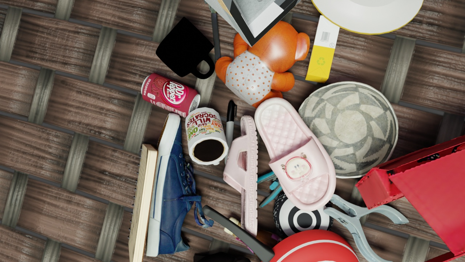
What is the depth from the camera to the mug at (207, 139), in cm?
67.3
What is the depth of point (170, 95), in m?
0.671
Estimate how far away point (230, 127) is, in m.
0.700
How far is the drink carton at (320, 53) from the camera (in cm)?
66.0
